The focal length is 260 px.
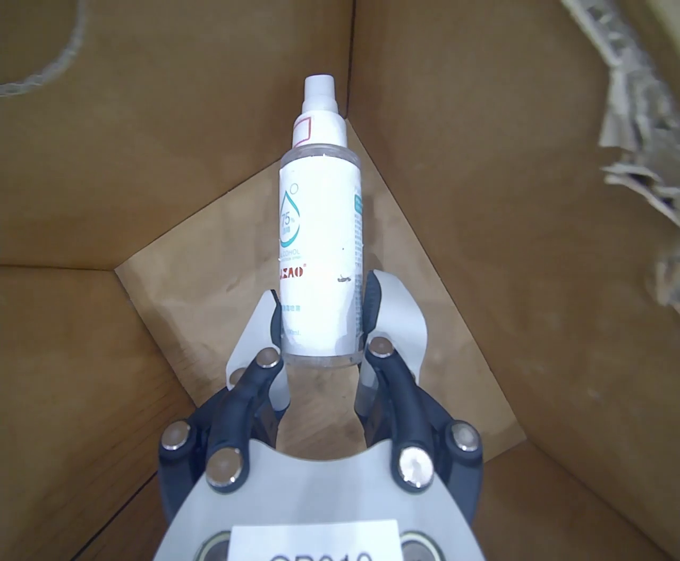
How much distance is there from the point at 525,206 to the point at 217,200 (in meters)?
0.194

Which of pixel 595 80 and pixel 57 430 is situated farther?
pixel 57 430

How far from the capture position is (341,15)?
0.386 ft

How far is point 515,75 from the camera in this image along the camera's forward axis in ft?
0.206

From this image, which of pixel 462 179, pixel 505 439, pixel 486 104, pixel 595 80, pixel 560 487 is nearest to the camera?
pixel 595 80

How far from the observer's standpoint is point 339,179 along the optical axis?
0.341 ft

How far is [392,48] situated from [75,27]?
0.374 feet

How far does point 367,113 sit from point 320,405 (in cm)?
20.7

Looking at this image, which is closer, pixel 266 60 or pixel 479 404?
pixel 266 60

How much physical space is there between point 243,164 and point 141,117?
0.073 m

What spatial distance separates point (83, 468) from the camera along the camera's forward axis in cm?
11.7

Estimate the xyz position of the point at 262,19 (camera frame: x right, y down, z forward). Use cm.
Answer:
(-3.1, -11.0, 10.4)

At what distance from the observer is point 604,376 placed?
85 millimetres

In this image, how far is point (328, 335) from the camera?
3.98 inches

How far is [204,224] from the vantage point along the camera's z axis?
197 millimetres

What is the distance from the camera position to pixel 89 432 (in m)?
0.129

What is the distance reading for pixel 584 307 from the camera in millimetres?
81

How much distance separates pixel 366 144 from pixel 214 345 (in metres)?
0.189

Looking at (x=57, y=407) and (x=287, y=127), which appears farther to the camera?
(x=287, y=127)

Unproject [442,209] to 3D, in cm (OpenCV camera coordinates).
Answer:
(5.8, -3.5, 13.5)

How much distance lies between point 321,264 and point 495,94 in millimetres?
78

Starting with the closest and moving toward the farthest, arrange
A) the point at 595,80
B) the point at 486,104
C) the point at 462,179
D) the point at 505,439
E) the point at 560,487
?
the point at 595,80 → the point at 486,104 → the point at 462,179 → the point at 560,487 → the point at 505,439

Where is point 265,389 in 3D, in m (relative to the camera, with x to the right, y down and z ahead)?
(-0.021, 0.035, 0.078)
